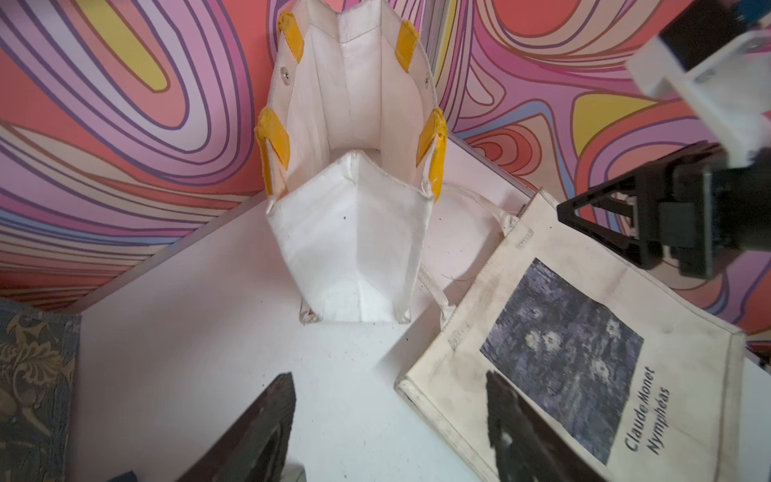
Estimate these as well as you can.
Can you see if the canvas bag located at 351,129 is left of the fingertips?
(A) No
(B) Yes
(B) Yes
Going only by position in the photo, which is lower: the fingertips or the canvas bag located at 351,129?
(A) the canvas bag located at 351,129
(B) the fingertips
(B) the fingertips
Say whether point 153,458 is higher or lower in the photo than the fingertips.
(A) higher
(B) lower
(B) lower
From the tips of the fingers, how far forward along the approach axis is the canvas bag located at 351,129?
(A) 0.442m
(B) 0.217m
(A) 0.442m
